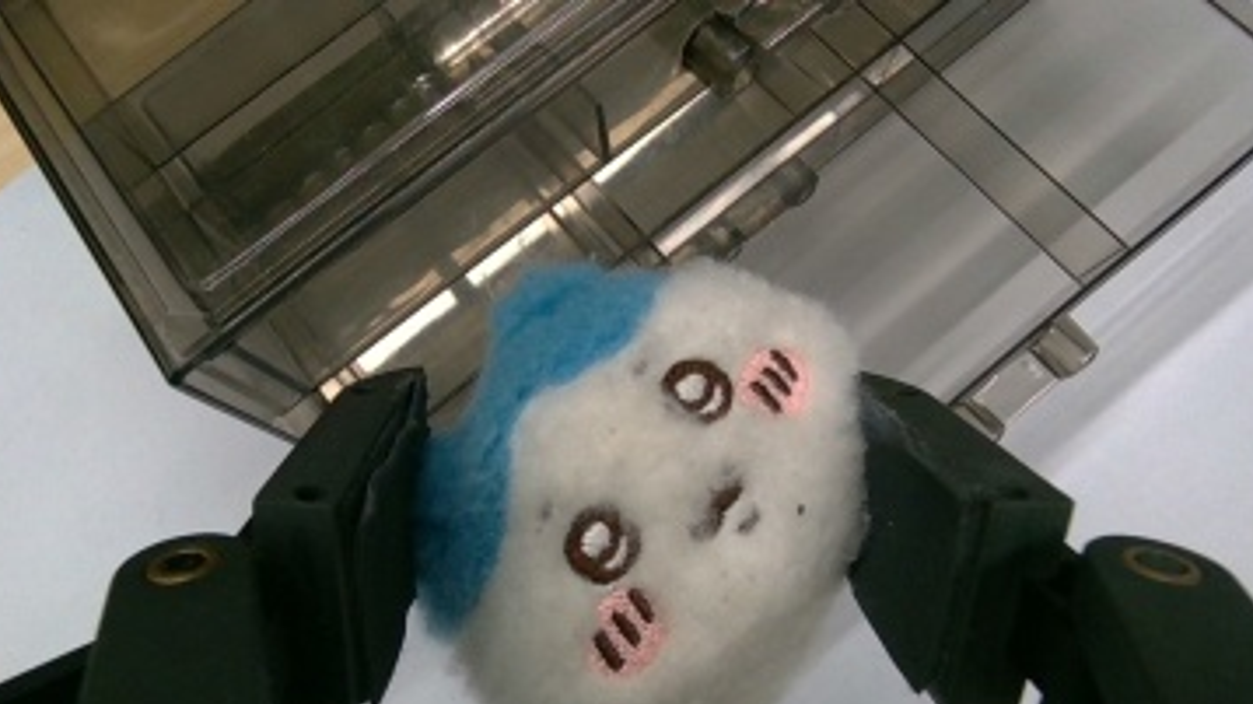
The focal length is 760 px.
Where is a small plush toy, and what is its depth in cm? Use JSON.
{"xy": [642, 499], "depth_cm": 7.4}
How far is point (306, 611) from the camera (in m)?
0.073
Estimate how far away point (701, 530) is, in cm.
7.4
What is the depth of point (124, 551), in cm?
21.4
